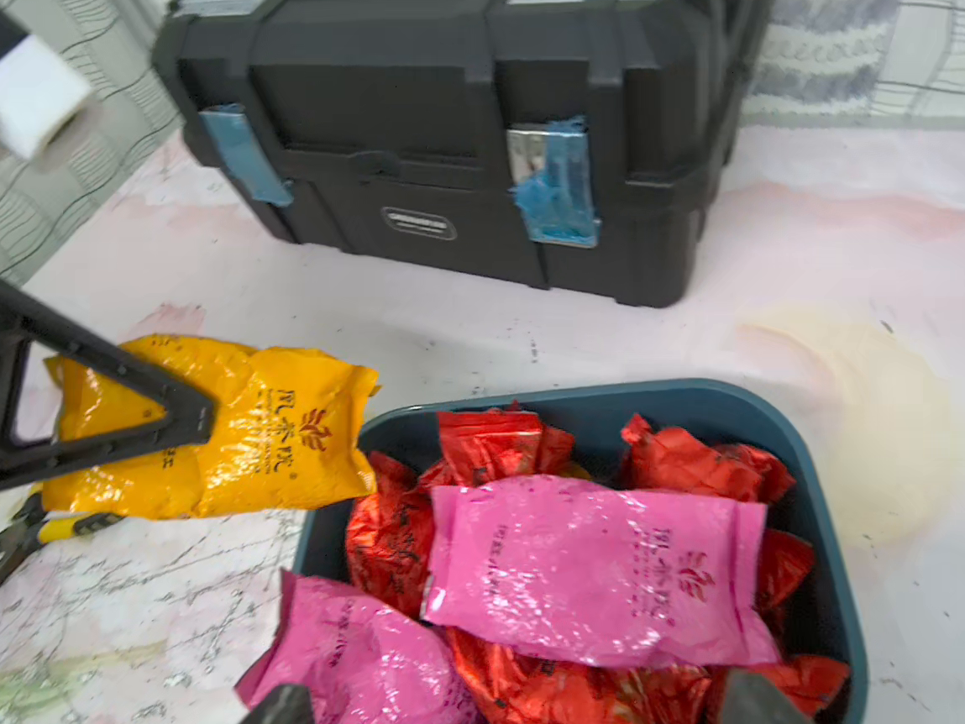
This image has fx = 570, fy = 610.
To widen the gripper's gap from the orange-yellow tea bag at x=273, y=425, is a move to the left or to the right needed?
right
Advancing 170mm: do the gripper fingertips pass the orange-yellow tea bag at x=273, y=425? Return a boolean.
True
